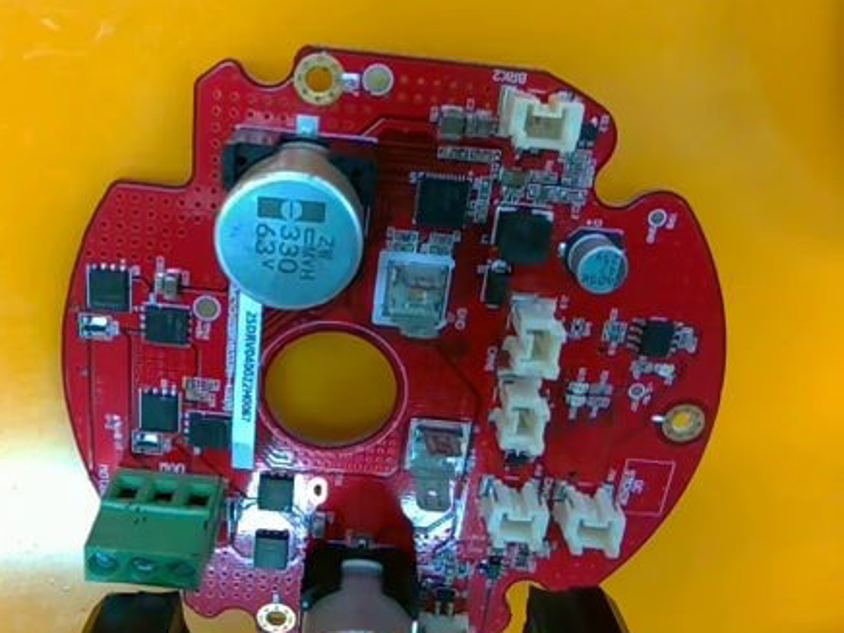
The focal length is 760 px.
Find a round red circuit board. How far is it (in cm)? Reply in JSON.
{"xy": [399, 349], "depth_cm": 10.4}
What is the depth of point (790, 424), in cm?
13.1
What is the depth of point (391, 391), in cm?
11.3
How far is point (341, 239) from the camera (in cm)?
8.1
